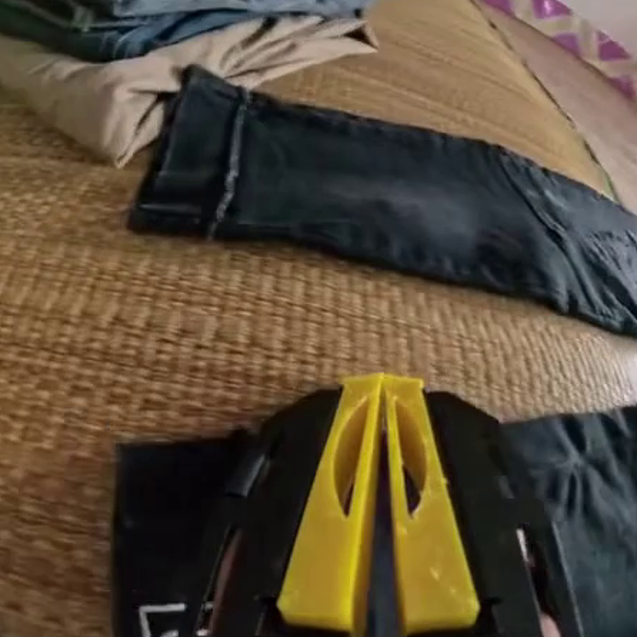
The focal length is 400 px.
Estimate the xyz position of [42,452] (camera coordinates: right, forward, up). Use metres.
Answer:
(-0.115, 0.140, -0.049)

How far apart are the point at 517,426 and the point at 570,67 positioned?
1546mm

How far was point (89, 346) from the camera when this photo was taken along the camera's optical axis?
0.565 ft

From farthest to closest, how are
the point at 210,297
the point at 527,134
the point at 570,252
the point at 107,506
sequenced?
the point at 527,134 > the point at 570,252 > the point at 210,297 > the point at 107,506

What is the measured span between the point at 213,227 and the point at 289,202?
0.050 metres

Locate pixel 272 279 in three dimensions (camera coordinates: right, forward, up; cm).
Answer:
(-2.5, 21.6, 2.1)

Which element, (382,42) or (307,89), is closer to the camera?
(307,89)

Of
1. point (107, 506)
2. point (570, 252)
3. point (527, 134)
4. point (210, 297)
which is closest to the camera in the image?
point (107, 506)

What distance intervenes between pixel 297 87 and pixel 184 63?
0.115 m

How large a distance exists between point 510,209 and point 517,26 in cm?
152.5

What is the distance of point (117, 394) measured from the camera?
16.3 cm

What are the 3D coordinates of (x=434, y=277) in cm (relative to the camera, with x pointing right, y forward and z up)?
(7.1, 24.4, 2.6)

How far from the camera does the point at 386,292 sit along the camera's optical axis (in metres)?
0.231

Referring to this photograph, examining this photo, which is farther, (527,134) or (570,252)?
(527,134)

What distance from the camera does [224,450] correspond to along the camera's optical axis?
6.21 inches

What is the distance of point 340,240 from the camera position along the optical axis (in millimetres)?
235

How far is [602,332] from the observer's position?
27.3cm

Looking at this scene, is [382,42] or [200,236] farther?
[382,42]

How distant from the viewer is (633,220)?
42.9 centimetres

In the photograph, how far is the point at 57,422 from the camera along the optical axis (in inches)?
5.88

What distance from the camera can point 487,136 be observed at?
0.395 m

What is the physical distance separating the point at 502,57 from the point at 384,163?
2.213ft
